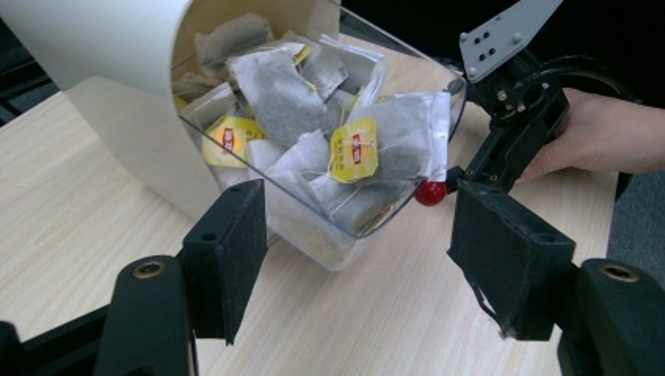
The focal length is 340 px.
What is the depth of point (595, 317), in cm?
5.8
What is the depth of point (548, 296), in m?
0.07
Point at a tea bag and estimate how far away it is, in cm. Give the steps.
Location: (287, 105)
Edge pixels: (255, 54), (304, 134)
Size in pixels = sqrt((304 - 255)^2 + (134 - 54)^2) = 94 px
True size ≈ 5.2 cm
Depth = focal length * true size / size in pixels = 340 * 5.2 / 94 = 18.8 cm
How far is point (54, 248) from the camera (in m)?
0.30
